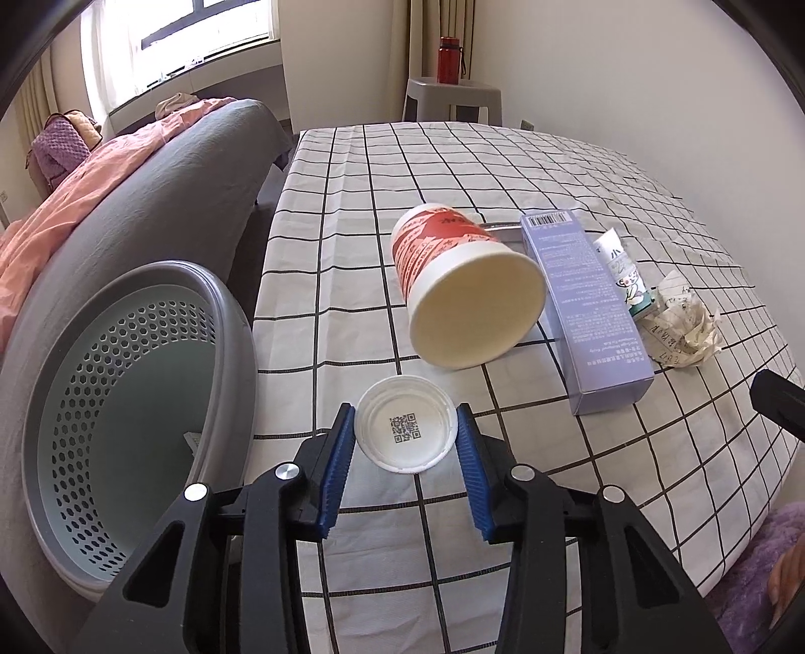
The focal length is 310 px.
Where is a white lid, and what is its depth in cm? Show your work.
Location: (406, 421)
Endpoints: (406, 375), (406, 473)
Size in pixels = 473 - 375 = 98 px
True size ≈ 4.0 cm
Depth = focal length · true size / size in pixels = 310 · 4.0 / 98 = 12.7 cm
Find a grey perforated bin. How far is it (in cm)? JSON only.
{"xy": [155, 359], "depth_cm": 24.9}
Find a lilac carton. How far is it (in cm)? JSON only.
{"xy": [608, 369], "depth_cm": 12.6}
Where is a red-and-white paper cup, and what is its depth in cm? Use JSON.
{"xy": [473, 296], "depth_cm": 13.0}
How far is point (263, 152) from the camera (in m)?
0.768
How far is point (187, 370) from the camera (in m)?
0.275
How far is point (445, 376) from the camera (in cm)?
16.3
